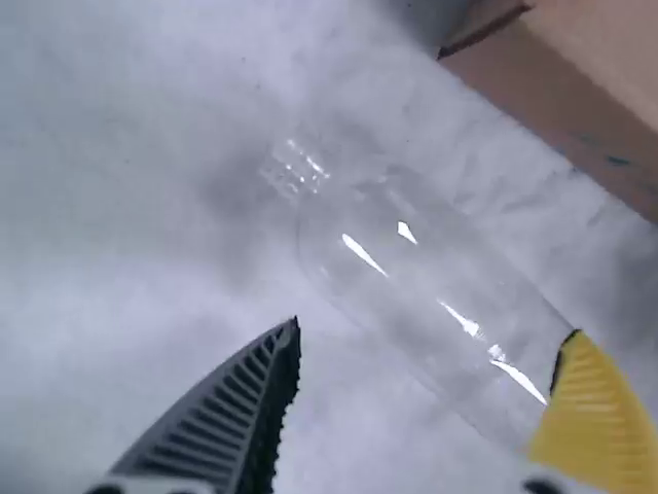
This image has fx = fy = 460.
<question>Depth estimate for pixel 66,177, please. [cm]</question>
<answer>14.2</answer>
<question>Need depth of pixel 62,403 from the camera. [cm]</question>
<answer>15.7</answer>
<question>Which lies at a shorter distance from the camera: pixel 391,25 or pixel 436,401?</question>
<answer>pixel 391,25</answer>
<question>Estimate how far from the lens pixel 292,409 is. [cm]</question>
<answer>16.8</answer>
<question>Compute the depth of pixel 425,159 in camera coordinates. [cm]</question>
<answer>15.1</answer>
